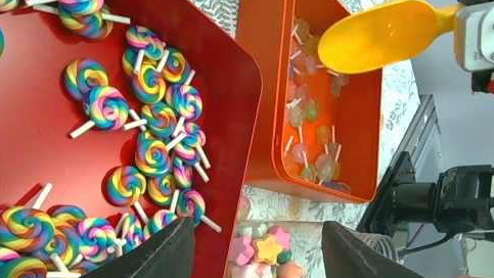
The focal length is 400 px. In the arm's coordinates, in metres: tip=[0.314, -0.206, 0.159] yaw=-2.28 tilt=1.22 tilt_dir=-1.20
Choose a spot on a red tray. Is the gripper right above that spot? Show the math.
Red tray: at (15, 117)
Going straight down, the gripper lands at: (85, 224)
Gap right in the picture ≈ -0.035 m
Gap up in the picture ≈ 0.057 m
Picture right, in the arm's axes = (cos(yaw), sin(yaw)) = (cos(-2.28), sin(-2.28)) = (-0.651, -0.759)
Picture up, in the arm's axes = (-sin(yaw), cos(yaw)) = (0.759, -0.651)
Move = gap right × picture right + gap up × picture up = -0.035 × (-0.651, -0.759) + 0.057 × (0.759, -0.651) = (0.066, -0.011) m
Goal = tip + move = (0.314, -0.206) + (0.066, -0.011) = (0.380, -0.217) m
Length of the move = √(0.066² + (-0.011)²) = 0.067 m
Lined up (within 0.02 m)? 0.067 ≥ 0.02, so no
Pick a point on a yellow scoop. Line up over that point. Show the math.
Yellow scoop: at (393, 32)
Going straight down, the gripper lands at: (85, 224)
Gap right in the picture ≈ 0.263 m
Gap up in the picture ≈ 0.188 m
Picture right, in the arm's axes = (cos(yaw), sin(yaw)) = (cos(-2.28), sin(-2.28)) = (-0.651, -0.759)
Picture up, in the arm's axes = (-sin(yaw), cos(yaw)) = (0.759, -0.651)
Move = gap right × picture right + gap up × picture up = 0.263 × (-0.651, -0.759) + 0.188 × (0.759, -0.651) = (-0.029, -0.322) m
Goal = tip + move = (0.314, -0.206) + (-0.029, -0.322) = (0.285, -0.528) m
Length of the move = √((-0.029)² + (-0.322)²) = 0.323 m
Lined up already (within 0.02 m)? 0.323 ≥ 0.02, so no
